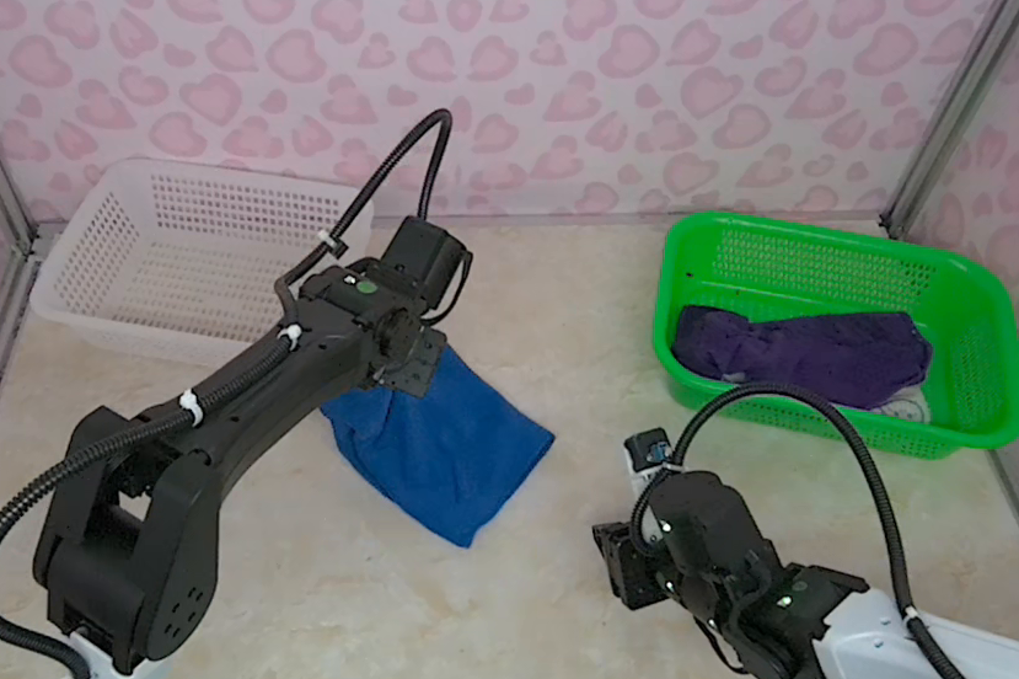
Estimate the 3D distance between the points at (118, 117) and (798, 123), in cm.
84.5
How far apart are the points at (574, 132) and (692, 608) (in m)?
0.638
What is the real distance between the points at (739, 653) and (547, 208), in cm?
72.2
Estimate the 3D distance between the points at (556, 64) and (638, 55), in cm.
9.5
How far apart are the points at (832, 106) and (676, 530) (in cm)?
69.0
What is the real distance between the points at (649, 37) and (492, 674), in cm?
71.4
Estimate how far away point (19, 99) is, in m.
1.110
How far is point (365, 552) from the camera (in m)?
0.941
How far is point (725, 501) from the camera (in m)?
0.673
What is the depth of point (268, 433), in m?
0.582
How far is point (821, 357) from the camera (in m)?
1.043
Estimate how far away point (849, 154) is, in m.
1.187
